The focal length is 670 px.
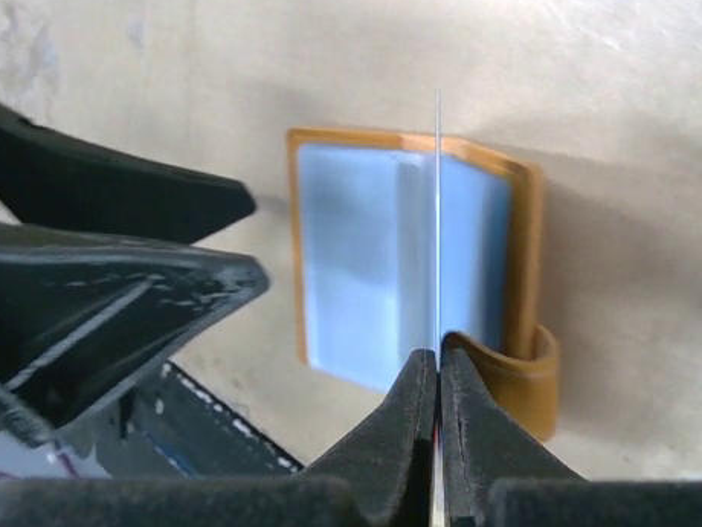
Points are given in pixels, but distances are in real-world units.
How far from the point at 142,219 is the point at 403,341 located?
10.8cm

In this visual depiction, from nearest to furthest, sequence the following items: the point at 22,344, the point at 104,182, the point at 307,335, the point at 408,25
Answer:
the point at 22,344 → the point at 408,25 → the point at 104,182 → the point at 307,335

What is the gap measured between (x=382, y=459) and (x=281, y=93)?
226mm

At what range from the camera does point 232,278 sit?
214 mm

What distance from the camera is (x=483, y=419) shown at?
3.88 inches

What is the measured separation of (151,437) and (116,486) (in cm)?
43.5

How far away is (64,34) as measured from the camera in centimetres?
41.6

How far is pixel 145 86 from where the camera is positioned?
36.3 centimetres

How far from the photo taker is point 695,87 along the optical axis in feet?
0.542

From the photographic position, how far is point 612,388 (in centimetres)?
19.9

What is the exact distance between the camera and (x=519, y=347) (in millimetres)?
193

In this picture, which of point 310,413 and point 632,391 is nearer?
point 632,391

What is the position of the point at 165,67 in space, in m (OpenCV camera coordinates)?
(-0.089, -0.096, 0.346)

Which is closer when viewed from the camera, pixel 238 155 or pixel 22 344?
pixel 22 344

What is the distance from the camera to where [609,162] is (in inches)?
7.35

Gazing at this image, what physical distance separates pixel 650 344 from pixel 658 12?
0.305 ft

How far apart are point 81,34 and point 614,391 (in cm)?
35.1

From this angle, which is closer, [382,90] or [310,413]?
[382,90]

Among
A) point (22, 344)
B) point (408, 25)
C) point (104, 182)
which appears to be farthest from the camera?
point (104, 182)

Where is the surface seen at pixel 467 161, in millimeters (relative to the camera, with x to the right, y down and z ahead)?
(39, -33, 215)

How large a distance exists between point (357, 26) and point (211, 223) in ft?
0.306

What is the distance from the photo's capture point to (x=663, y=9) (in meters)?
0.168

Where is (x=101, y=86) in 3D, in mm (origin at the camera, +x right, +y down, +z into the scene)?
(-137, -98, 397)
